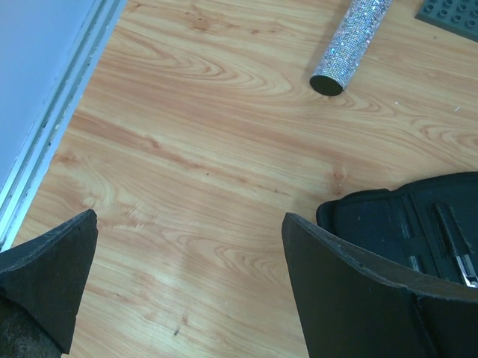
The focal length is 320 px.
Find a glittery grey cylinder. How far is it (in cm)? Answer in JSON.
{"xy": [332, 74], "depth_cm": 34.1}
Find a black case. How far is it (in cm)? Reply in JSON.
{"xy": [423, 224], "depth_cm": 32.6}
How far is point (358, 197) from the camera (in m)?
0.315
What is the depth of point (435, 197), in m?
0.331
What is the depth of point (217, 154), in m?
0.372
